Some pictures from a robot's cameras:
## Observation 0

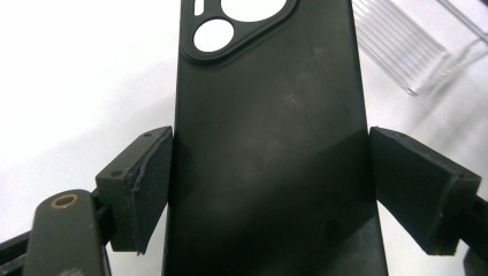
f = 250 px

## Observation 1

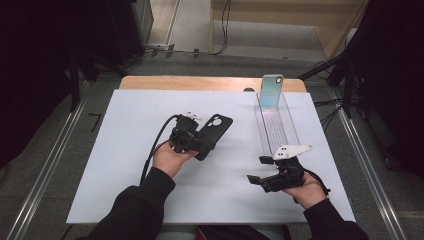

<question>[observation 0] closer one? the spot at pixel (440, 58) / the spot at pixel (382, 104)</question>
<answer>The spot at pixel (382, 104) sits closer.</answer>
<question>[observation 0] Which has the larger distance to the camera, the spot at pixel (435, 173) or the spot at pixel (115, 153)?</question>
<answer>the spot at pixel (115, 153)</answer>
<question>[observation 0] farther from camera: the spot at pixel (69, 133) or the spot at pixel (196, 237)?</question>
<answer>The more distant is the spot at pixel (69, 133).</answer>
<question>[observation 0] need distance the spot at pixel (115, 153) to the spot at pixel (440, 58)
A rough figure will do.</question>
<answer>Estimated: 33 cm.</answer>
